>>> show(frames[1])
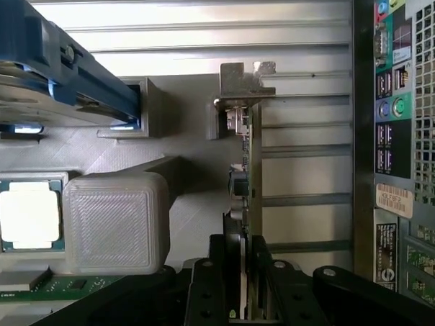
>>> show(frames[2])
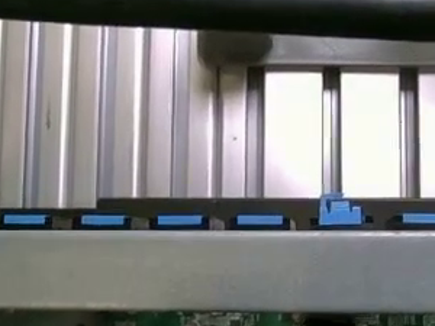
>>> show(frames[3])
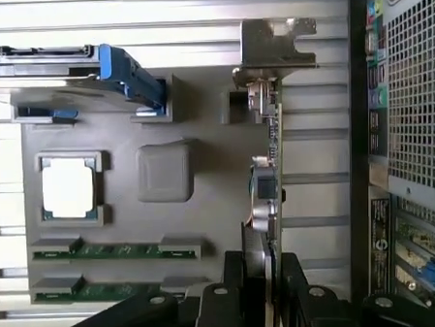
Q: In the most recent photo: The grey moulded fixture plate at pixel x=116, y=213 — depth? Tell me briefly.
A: Estimated at 33.9 centimeters.
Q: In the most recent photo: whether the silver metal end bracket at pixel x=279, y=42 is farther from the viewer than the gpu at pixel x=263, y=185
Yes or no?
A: no
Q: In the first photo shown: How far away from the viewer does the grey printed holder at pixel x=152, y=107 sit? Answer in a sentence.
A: It's about 18.7 centimeters away.
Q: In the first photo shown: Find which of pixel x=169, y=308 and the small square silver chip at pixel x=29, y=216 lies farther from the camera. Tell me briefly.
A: Looks like the small square silver chip at pixel x=29, y=216.
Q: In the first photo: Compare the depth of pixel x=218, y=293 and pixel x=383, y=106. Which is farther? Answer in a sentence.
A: Pixel x=383, y=106 is more distant.
